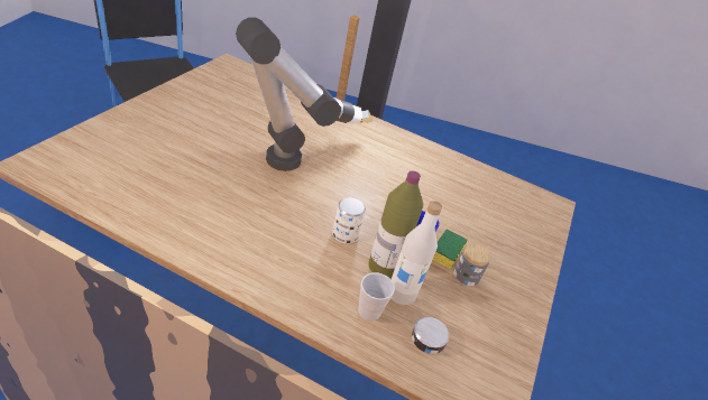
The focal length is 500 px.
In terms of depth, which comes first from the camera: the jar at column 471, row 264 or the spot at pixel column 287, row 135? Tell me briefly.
The jar at column 471, row 264 is closer to the camera.
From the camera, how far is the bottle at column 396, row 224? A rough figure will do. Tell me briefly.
Its depth is about 4 feet.
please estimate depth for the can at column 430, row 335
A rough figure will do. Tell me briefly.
About 4 feet from the camera.
